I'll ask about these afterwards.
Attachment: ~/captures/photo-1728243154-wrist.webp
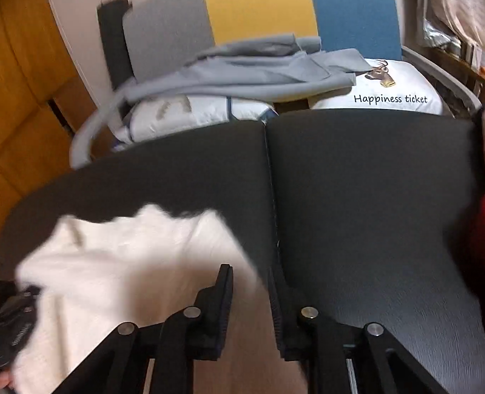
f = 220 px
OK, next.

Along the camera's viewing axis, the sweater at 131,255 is 7.0 in out.
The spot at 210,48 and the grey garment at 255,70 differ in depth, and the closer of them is the grey garment at 255,70.
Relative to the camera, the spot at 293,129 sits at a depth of 11.0 in.
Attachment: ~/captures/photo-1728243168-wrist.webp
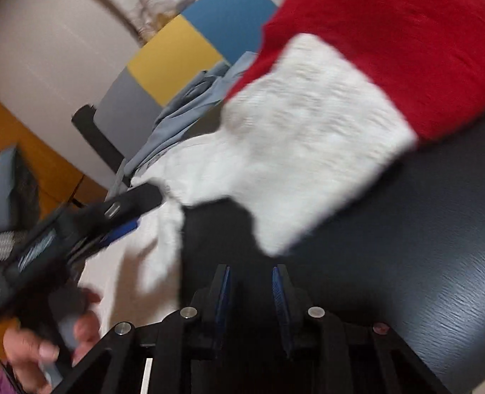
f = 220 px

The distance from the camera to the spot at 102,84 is 40.5 in.
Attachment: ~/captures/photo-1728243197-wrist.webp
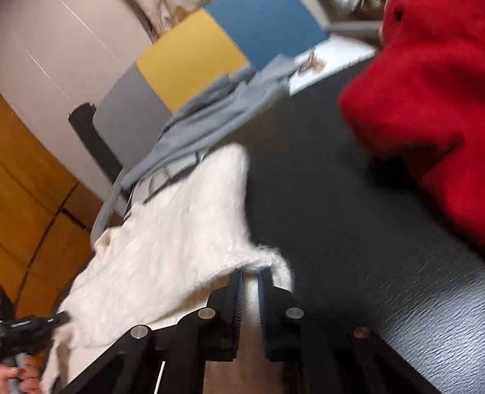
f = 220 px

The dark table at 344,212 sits 5.6 in from the camera.
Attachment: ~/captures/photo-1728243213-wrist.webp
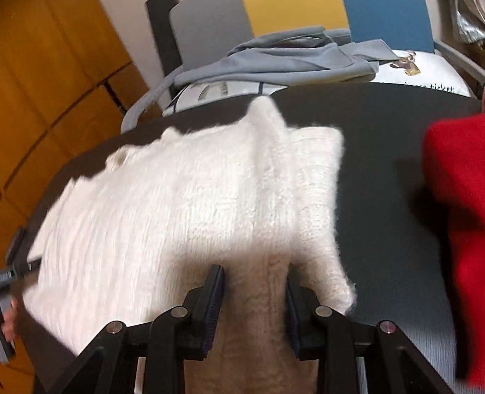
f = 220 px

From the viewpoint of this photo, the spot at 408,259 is 4.3 in away.
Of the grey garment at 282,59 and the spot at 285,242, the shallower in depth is the spot at 285,242.
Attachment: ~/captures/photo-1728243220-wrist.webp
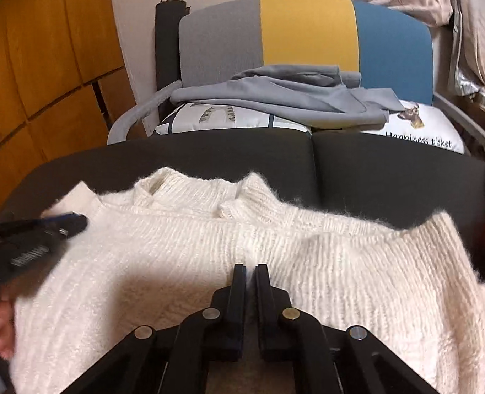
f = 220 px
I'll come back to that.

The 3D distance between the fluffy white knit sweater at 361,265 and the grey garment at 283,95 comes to 24.7 in.
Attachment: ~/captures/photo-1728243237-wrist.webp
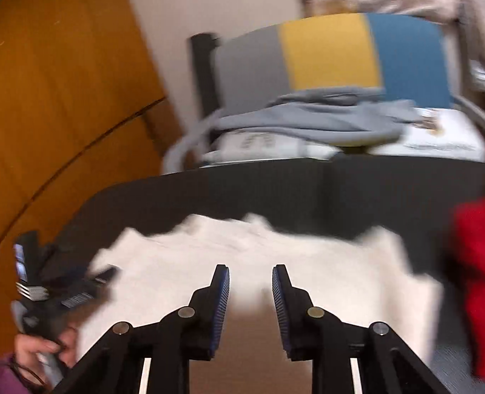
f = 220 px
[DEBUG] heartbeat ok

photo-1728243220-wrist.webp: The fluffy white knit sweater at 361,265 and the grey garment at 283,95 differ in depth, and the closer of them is the fluffy white knit sweater.
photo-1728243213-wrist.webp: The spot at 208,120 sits 13.1 in from the camera.
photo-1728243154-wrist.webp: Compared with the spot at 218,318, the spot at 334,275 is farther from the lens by 3.1 in.
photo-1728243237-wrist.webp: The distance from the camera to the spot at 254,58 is 34.1 in.
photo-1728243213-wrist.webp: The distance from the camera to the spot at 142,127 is 17.5 in.
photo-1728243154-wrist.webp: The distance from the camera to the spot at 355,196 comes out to 7.7 in.
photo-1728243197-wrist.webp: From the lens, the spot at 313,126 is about 9.1 in away.
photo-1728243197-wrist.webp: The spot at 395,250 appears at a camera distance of 4.0 in.
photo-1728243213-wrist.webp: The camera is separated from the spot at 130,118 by 26.5 in.
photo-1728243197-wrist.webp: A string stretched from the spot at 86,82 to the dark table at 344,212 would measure 55.2 in.
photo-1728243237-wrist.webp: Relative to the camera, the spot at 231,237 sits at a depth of 10.9 in.
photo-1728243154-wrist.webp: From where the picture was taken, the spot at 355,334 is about 2.5 in away.
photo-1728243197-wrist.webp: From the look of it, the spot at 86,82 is 35.0 in from the camera.
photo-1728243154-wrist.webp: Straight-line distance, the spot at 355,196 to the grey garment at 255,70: 21.1 in.
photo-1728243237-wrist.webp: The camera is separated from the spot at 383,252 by 6.8 in.
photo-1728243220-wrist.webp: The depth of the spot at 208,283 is 4.7 in.
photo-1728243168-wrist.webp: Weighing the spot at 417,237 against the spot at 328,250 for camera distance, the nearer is the spot at 417,237.
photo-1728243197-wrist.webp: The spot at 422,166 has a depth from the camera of 3.8 in.
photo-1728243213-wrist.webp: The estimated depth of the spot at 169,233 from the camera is 6.4 in.
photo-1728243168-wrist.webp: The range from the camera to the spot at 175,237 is 9.2 in.
